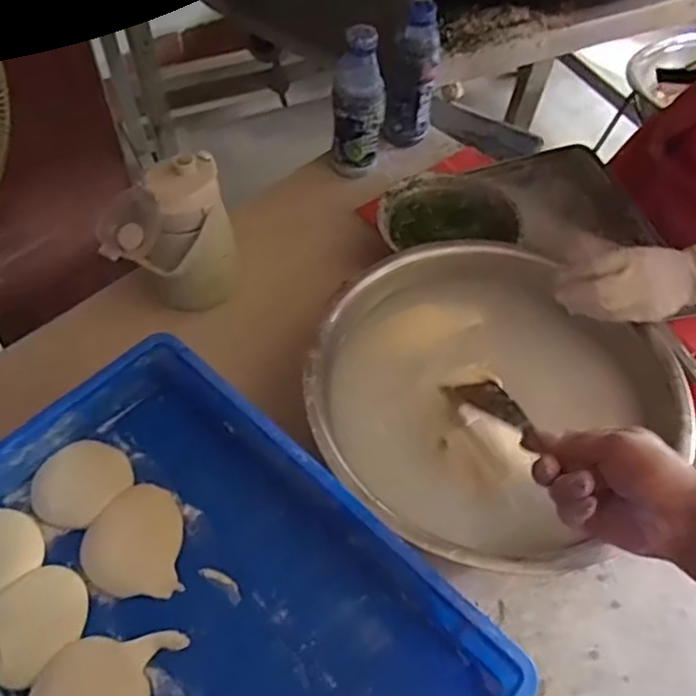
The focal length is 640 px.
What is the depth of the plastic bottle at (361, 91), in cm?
89.3
